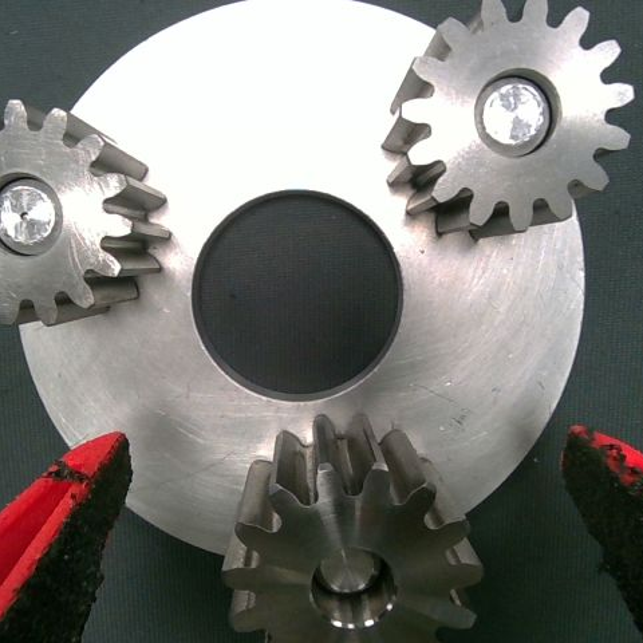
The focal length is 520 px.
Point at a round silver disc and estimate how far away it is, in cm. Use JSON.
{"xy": [488, 336], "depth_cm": 12.2}
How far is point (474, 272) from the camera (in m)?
0.121
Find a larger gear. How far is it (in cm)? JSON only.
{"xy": [351, 543], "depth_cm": 9.9}
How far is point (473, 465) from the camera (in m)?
0.126
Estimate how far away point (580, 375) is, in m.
0.130
